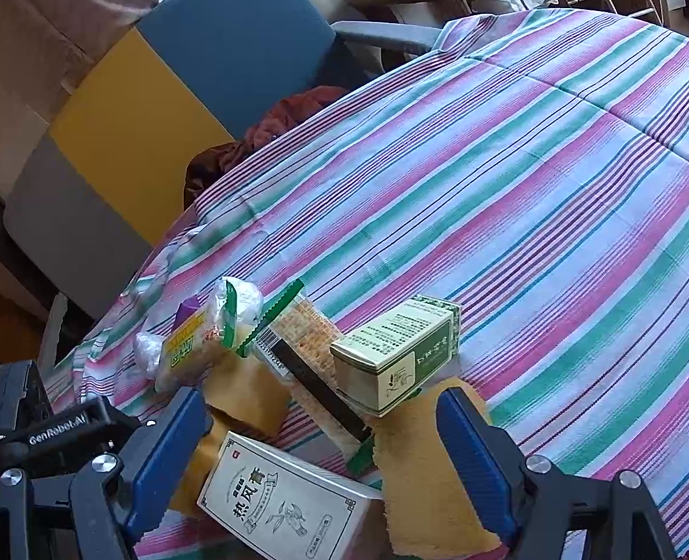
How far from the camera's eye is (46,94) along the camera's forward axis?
28.36 inches

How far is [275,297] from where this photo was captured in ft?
0.988

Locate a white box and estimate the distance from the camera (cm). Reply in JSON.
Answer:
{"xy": [287, 513], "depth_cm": 13.6}

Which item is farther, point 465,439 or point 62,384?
point 62,384

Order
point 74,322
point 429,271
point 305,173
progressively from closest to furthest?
point 429,271 < point 305,173 < point 74,322

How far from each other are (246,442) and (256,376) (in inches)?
2.11

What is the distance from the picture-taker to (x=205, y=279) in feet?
1.213

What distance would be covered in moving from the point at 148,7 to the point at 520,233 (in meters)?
1.038

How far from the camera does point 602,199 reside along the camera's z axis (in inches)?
7.59

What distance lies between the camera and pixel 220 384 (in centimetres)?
22.7

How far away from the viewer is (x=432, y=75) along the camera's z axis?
0.378 metres

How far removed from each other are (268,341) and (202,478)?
93 millimetres

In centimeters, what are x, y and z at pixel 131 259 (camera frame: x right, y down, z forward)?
(-61.2, -6.4, 90.0)

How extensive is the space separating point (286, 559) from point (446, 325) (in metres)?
0.138

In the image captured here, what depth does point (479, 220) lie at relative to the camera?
239 mm

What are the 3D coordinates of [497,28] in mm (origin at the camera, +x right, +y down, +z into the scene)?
(232, -372, 394)

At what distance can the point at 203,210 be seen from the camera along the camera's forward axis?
0.418m

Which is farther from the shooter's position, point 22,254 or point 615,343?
point 22,254
